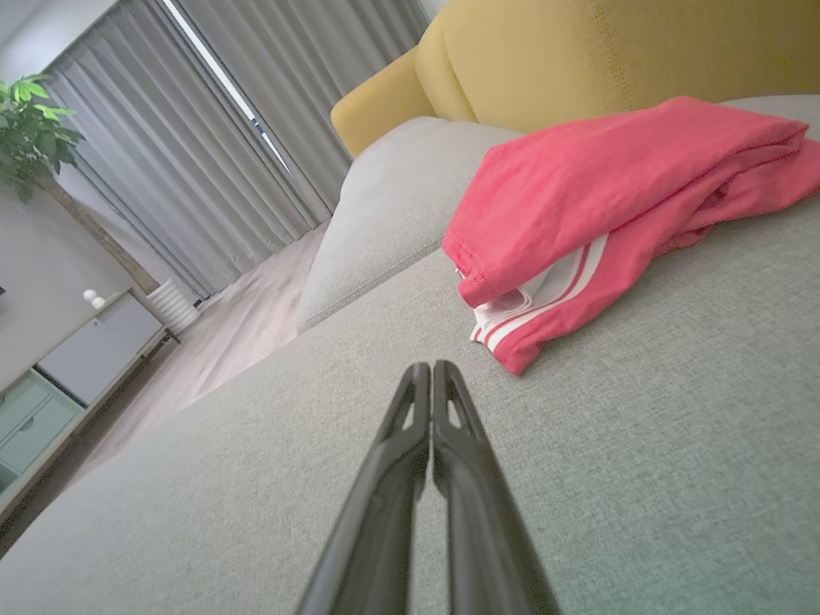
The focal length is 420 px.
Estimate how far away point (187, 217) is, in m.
3.543
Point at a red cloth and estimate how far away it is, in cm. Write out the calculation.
Pixel: (636, 176)
Endpoints: (459, 289), (751, 112)
Apparent span = √((751 - 459)² + (289 - 112)²) = 341 px
Physical span ≈ 19.2 cm
Distance from the camera = focal length · physical span / apparent span = 420 · 19.2 / 341 = 23.6 cm
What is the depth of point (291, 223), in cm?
363.6
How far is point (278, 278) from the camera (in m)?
2.824
